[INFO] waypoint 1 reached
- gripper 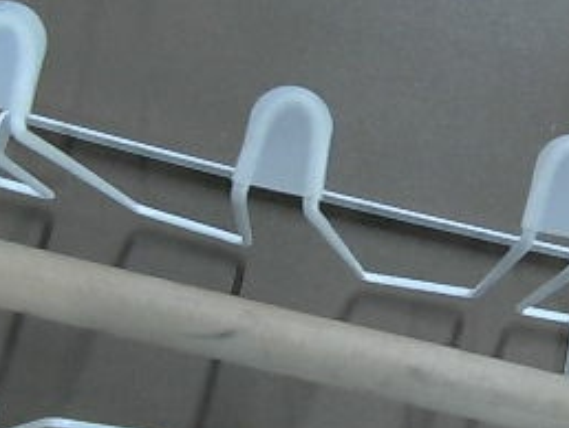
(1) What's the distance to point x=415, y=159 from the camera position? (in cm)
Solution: Close to 39.6cm.
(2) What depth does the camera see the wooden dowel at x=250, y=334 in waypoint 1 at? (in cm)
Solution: 21.1cm, roughly.
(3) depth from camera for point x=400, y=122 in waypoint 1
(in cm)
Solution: Roughly 40.0cm from the viewpoint.
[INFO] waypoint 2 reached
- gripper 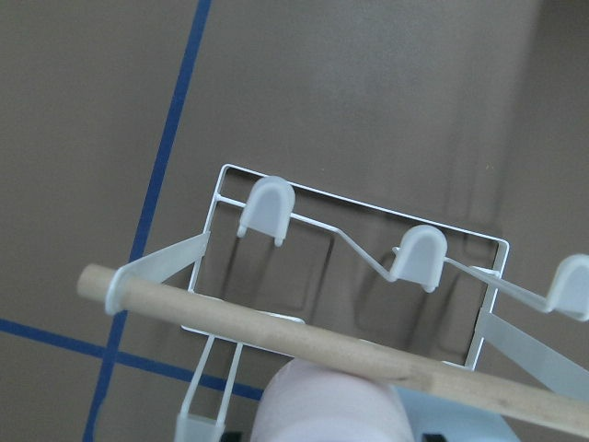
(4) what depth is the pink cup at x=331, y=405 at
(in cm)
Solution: 14.3cm or so.
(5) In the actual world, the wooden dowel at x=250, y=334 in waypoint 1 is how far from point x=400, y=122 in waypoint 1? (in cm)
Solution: 20.5cm or so.
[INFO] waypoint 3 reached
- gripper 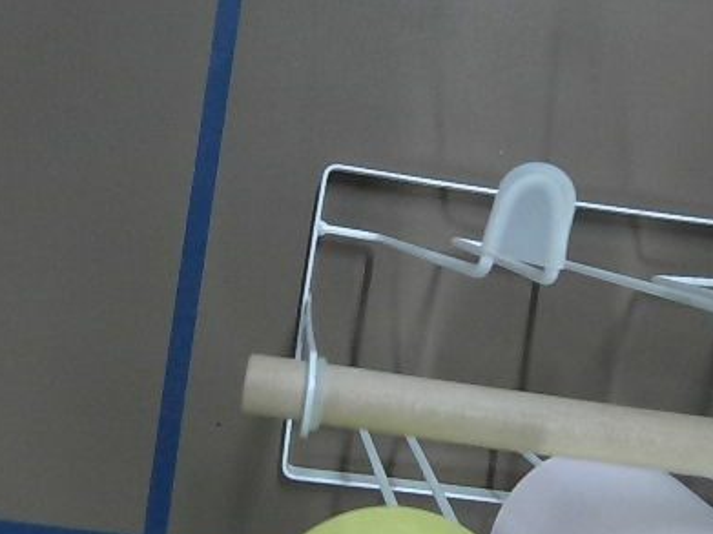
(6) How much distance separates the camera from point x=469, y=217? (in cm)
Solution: I'd estimate 36.2cm.
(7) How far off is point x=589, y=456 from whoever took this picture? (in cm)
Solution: About 19.4cm.
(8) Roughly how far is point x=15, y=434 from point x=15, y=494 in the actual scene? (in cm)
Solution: Just about 2.6cm.
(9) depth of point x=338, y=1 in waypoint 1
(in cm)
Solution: Roughly 41.1cm.
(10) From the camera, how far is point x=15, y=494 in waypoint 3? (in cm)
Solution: That's 35.8cm.
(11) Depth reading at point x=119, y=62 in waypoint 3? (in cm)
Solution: The camera is 35.5cm from point x=119, y=62 in waypoint 3.
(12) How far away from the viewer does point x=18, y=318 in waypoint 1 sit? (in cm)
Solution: Roughly 39.0cm.
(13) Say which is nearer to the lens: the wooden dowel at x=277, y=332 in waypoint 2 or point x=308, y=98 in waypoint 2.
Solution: The wooden dowel at x=277, y=332 in waypoint 2 is closer to the camera.
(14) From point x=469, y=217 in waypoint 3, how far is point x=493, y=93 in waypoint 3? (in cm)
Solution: 5.5cm or so.
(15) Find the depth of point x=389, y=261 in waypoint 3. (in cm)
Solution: Around 36.1cm.
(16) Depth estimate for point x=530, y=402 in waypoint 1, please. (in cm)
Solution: It's roughly 20.5cm from the lens.
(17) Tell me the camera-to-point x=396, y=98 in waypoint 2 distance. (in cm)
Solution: About 33.3cm.
